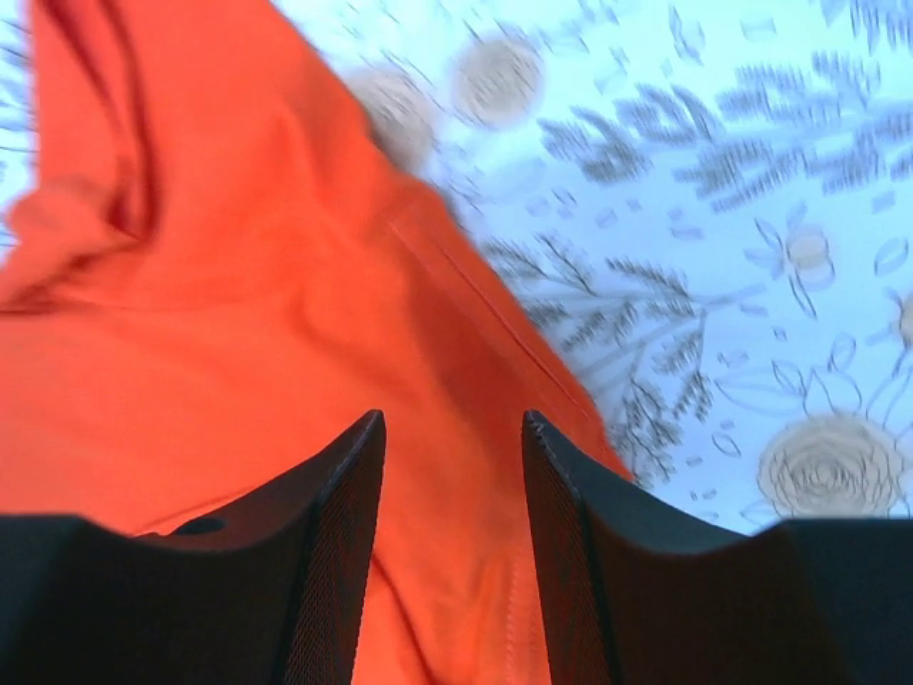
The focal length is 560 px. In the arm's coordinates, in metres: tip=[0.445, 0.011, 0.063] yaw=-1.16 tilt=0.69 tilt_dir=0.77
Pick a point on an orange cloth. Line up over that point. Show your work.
Orange cloth: pixel (226, 284)
Where the gripper would land: (491, 374)
Error right in the image: about -0.100 m
Error up in the image: about 0.028 m
Image right, in the arm's axes = (cos(yaw), sin(yaw)) = (cos(-1.16), sin(-1.16)) = (0.399, -0.917)
Image up, in the arm's axes = (-sin(yaw), cos(yaw)) = (0.917, 0.399)
Move = error right * image right + error up * image up = -0.100 * (0.399, -0.917) + 0.028 * (0.917, 0.399) = (-0.014, 0.103) m
Goal = tip + move = (0.445, 0.011) + (-0.014, 0.103) = (0.431, 0.114) m
Length of the move = sqrt((-0.014)^2 + 0.103^2) = 0.104 m
Lined up before moving (within 0.02 m)? 0.104 >= 0.02, so no
